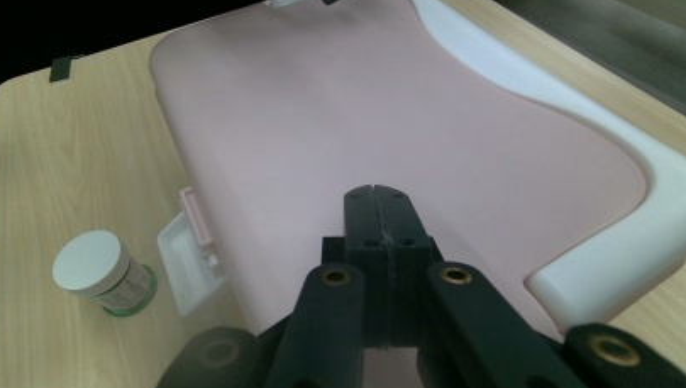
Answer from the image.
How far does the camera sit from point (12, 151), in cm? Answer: Roughly 35.6 centimetres from the viewpoint.
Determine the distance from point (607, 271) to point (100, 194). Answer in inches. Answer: It comes to 14.3 inches.
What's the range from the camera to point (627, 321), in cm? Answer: Maybe 24.2 centimetres.
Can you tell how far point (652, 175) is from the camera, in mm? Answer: Estimated at 101 millimetres.
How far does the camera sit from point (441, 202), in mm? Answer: Around 103 millimetres.
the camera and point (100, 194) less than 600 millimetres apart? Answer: yes
